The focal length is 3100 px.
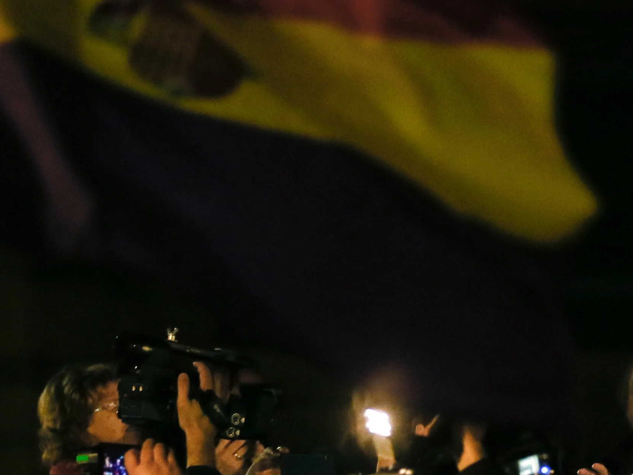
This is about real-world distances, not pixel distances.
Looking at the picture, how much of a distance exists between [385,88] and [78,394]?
2272 millimetres

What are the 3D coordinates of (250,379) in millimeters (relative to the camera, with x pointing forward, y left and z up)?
(10489, 222, -479)

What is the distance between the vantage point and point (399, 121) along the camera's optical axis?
7575mm

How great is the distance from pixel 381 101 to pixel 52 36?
841 millimetres

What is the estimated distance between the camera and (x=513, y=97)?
7.87 m

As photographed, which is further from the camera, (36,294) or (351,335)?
(36,294)

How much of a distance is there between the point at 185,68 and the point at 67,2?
34cm

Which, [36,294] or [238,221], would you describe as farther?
[36,294]

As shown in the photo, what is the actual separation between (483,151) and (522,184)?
0.52ft

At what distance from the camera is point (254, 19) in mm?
7581

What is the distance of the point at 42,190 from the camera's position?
7.09 metres

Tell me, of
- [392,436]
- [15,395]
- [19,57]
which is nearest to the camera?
[19,57]

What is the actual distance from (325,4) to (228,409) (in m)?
1.14

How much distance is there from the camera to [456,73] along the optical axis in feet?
25.4

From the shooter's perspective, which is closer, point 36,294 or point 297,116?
point 297,116

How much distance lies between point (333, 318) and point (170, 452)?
61 cm

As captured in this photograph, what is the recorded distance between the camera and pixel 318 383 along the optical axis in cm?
1940

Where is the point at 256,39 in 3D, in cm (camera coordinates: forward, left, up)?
(758, 15, 48)

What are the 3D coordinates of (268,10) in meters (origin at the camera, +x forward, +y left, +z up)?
(7.58, 0.12, 0.55)

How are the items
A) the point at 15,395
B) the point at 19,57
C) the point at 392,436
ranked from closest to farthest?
1. the point at 19,57
2. the point at 392,436
3. the point at 15,395

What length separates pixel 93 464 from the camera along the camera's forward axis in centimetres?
823

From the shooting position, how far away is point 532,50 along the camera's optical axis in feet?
25.9

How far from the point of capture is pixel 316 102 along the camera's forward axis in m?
7.56
